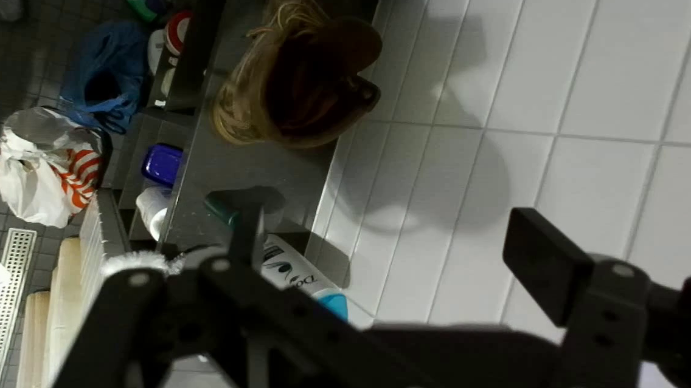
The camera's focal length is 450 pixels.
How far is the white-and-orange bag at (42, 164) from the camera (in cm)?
118.6
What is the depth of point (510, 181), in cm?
39.5
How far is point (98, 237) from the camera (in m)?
0.93
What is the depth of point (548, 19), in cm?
39.9
